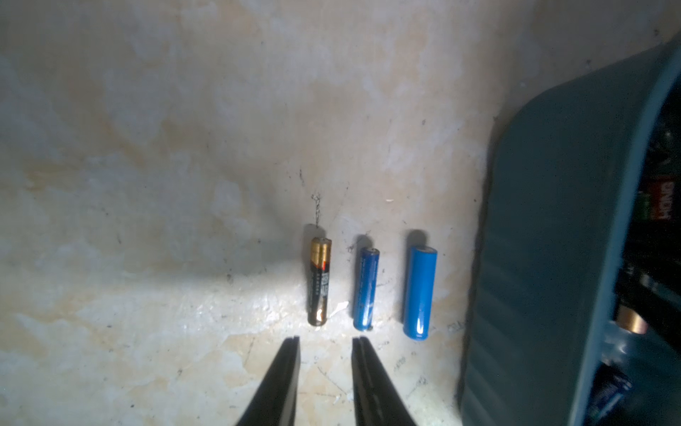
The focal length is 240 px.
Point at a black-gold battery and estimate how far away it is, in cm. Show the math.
Position in the image: (320, 282)
Endpoints: (316, 326), (321, 237)
Size in pixels = √((321 − 316)² + (326 − 237)²) = 89 px
True size ≈ 4.5 cm
Distance = focal length × true size ÷ size in pixels = 240 × 4.5 ÷ 89 = 12.1 cm
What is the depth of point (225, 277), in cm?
12.1
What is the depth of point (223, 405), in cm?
13.1
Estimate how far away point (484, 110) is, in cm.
13.2
